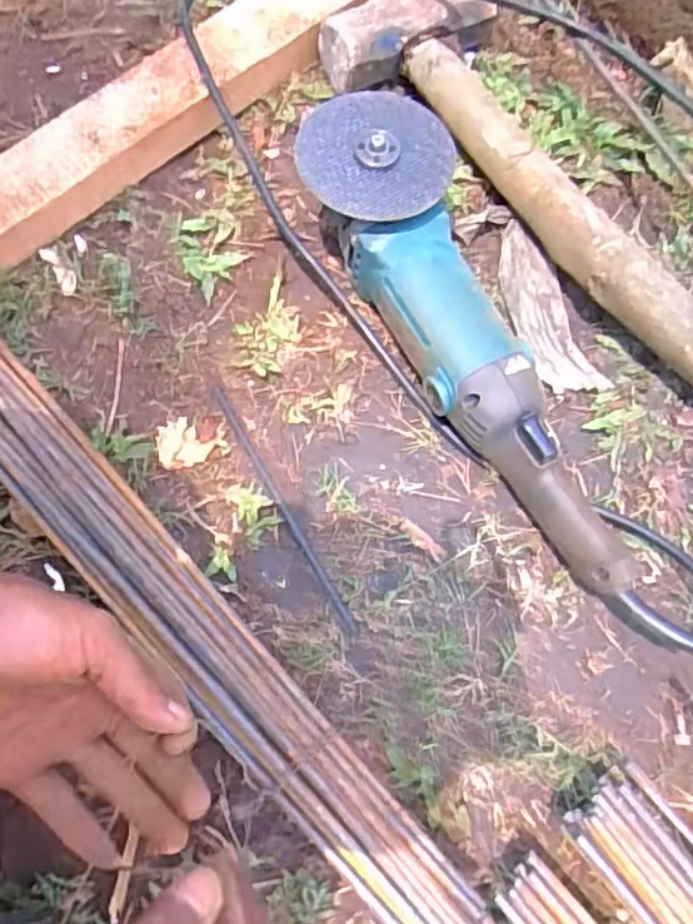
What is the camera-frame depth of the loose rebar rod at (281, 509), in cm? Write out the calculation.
Opposite edges: (214, 387), (354, 633)
True size across the line of sight ≈ 18.2 cm
Size in the image = √((354 − 214)² + (633 − 387)²) = 283 px
Focal length ≈ 730 px
Depth = focal length × true size / size in the image = 730 × 18.2 / 283 = 46.9 cm
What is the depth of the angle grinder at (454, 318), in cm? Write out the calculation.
Opposite edges: (350, 92), (601, 594)
True size across the line of sight ≈ 35.3 cm
Size in the image = √((601 − 350)² + (594 − 92)²) = 561 px
Depth = focal length × true size / size in the image = 730 × 35.3 / 561 = 45.9 cm
